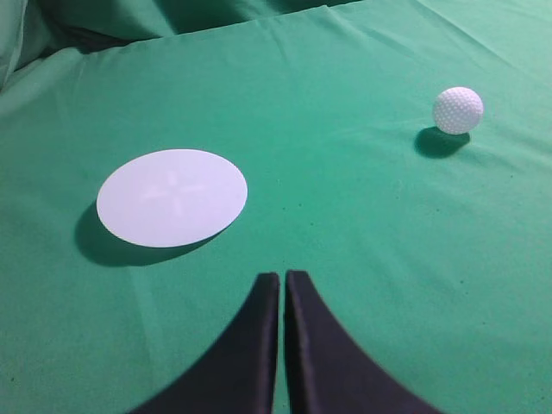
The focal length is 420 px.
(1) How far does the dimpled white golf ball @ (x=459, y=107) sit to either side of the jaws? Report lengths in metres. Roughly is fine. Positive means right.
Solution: +0.14
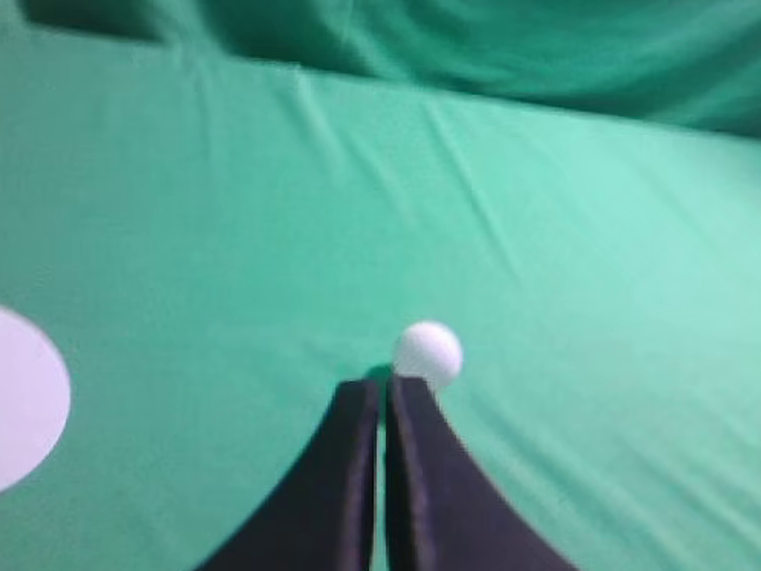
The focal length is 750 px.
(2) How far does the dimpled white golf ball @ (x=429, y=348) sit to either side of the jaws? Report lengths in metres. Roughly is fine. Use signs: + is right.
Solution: +0.03
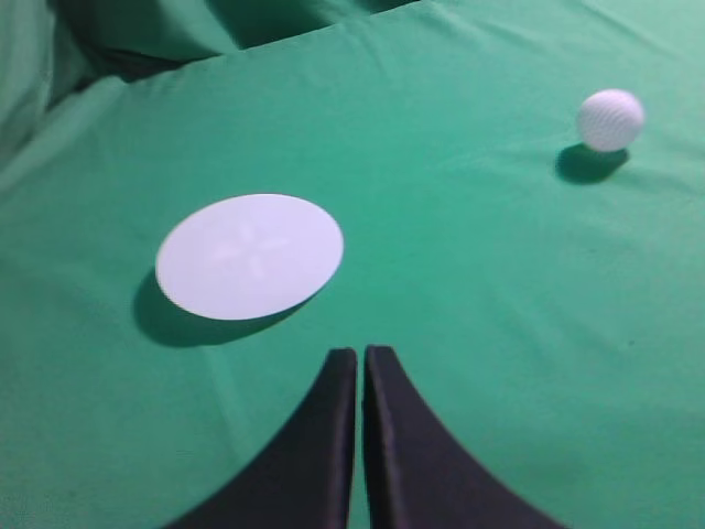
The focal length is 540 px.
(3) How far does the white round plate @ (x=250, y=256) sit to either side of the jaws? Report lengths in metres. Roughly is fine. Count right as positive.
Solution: -0.07
